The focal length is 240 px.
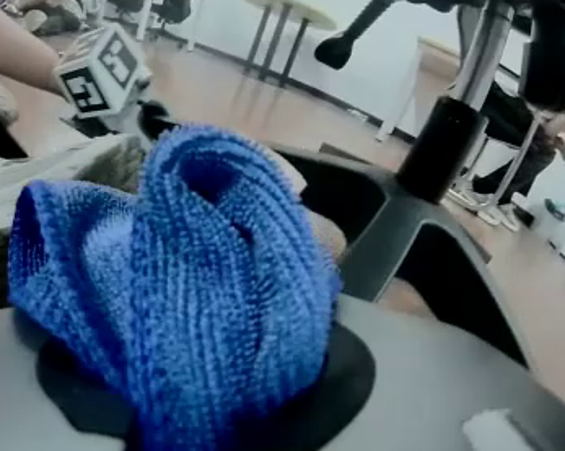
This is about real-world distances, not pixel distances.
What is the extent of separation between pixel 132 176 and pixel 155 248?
203mm

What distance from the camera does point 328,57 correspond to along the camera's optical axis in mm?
305

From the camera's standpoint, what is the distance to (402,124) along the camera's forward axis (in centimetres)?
230.4

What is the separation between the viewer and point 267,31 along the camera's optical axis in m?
2.13

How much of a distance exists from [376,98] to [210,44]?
6.891 ft

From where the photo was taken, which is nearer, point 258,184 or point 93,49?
point 258,184

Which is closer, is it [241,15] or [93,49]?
[93,49]

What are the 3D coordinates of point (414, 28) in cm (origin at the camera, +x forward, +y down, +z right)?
(194.9, -180.0, 147.8)

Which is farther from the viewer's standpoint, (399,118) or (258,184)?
(399,118)

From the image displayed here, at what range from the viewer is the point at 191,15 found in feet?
7.51

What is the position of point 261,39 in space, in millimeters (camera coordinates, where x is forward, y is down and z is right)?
(2180, -1969, -123)

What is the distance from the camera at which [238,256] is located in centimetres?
6.7

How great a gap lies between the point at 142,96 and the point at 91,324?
11.77 inches

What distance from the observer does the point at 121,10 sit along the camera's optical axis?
1.99m

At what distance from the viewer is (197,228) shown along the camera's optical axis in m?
0.06

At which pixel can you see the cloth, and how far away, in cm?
(181, 266), 6.0 cm

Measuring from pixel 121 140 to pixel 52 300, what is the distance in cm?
18.4

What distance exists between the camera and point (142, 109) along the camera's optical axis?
254mm
